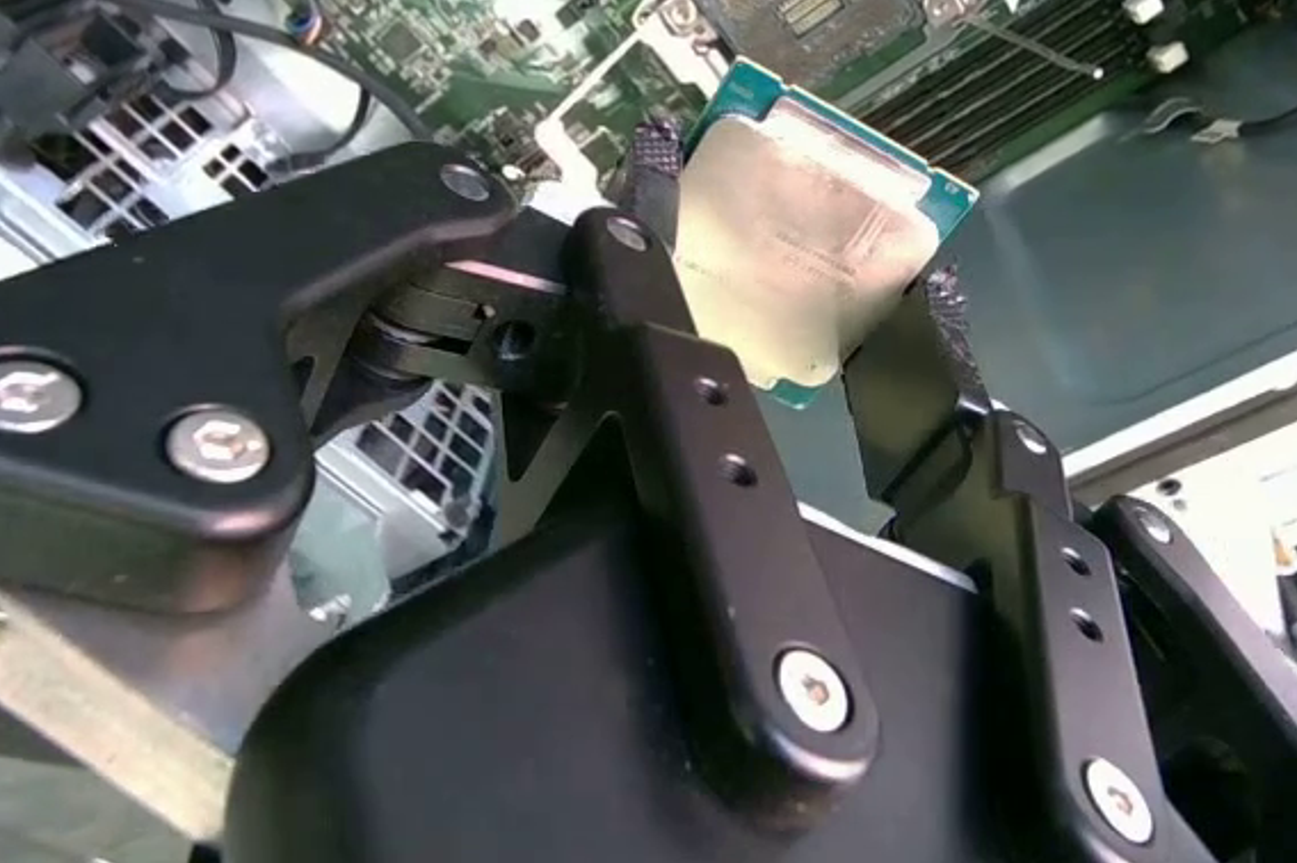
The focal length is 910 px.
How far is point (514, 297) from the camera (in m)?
0.108
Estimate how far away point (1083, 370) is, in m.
0.242
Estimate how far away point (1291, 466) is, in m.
0.439
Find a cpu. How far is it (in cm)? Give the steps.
Position in the image: (836, 293)
Edges: (679, 175), (892, 303)
Size in the image = sqrt((892 - 679)**2 + (303 - 175)**2) = 249 px
Real size ~ 4.0 cm
Depth = focal length * real size / size in the image = 910 * 4.0 / 249 = 14.6 cm
